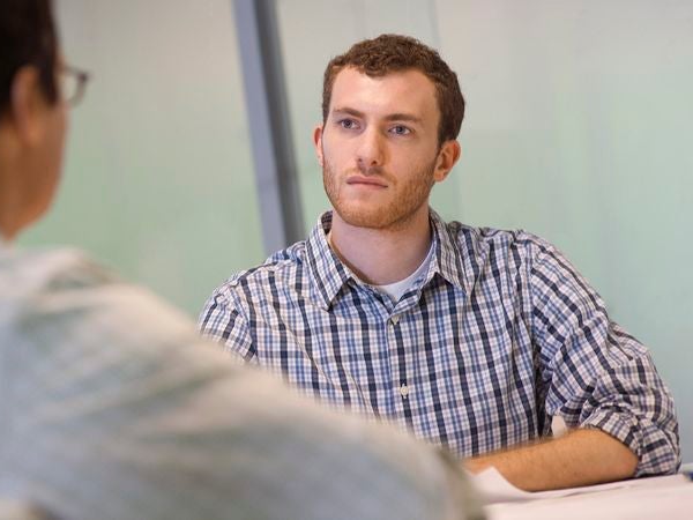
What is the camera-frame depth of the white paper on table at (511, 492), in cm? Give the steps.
Edge pixels: (472, 484), (634, 484)
Actual span across the line of sight ≈ 14.7 cm
Apparent span = 634 - 472 = 162 px
Focal length ≈ 2150 px
Distance from the camera = focal length * actual span / apparent span = 2150 * 14.7 / 162 = 195.1 cm
